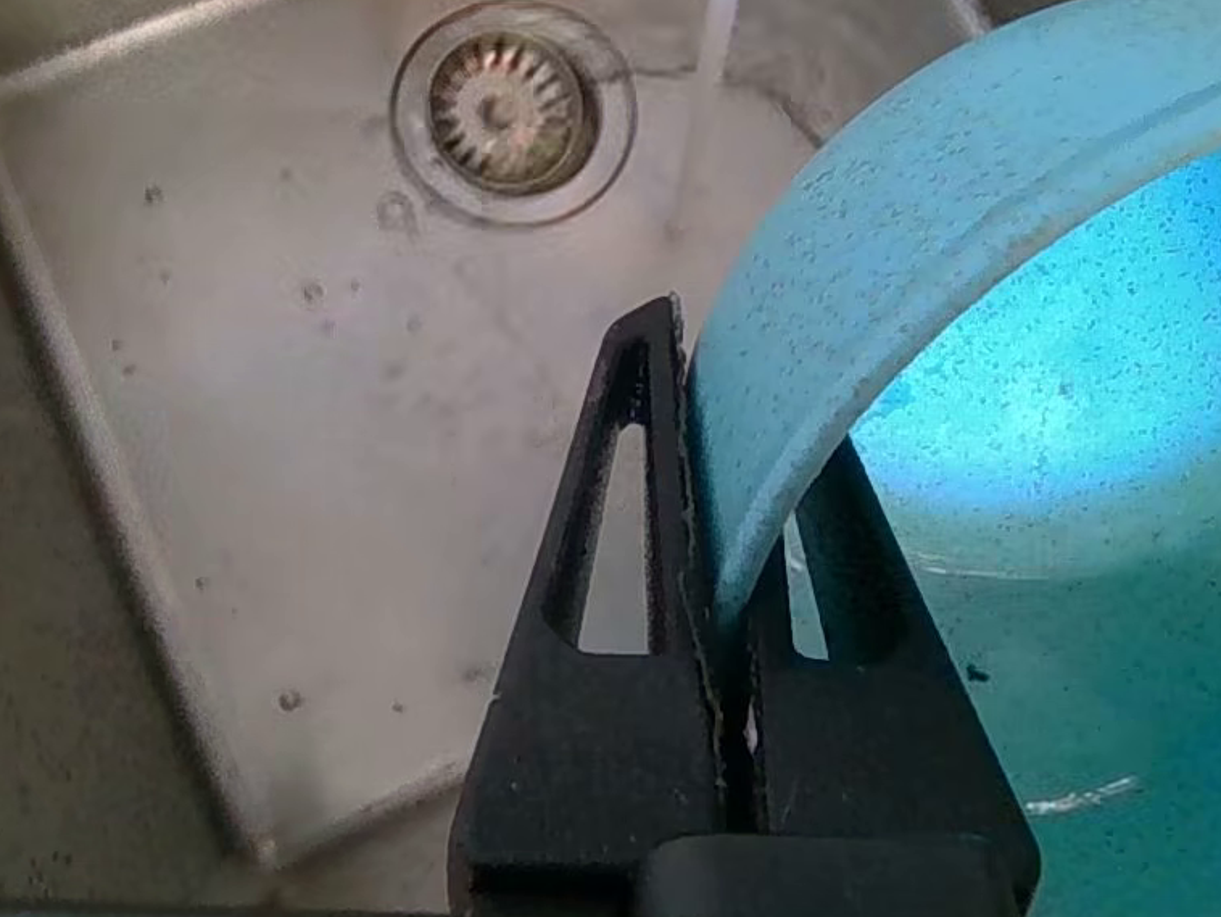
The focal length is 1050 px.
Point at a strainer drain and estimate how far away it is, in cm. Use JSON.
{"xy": [509, 87], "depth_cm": 51.3}
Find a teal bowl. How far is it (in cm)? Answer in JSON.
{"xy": [1175, 286], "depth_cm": 15.8}
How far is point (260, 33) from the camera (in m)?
0.510
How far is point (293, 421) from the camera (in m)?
0.478
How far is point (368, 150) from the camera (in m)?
0.504
